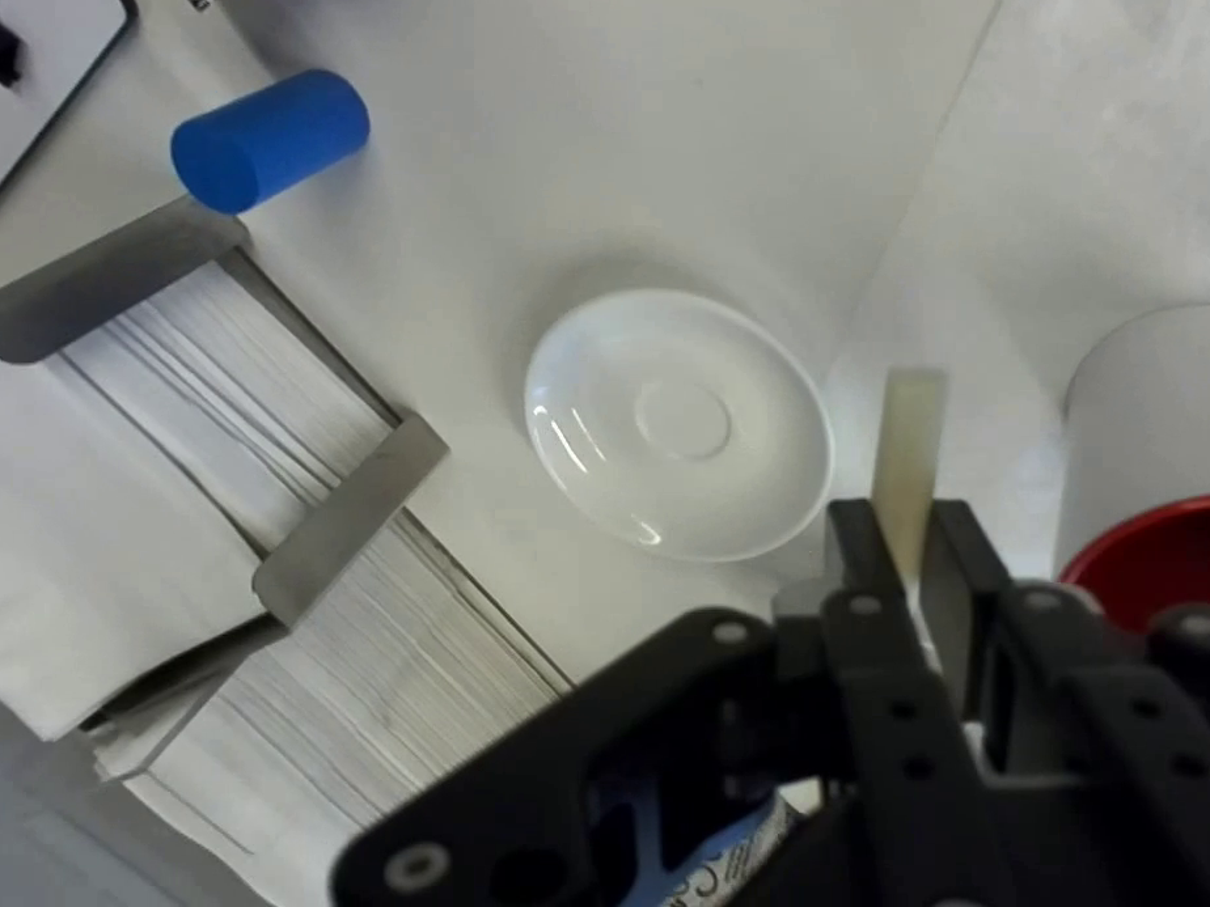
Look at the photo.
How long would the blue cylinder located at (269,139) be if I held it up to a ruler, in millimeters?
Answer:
66
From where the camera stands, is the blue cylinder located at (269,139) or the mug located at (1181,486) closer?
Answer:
mug
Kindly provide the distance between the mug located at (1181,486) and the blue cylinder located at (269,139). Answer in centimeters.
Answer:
27.5
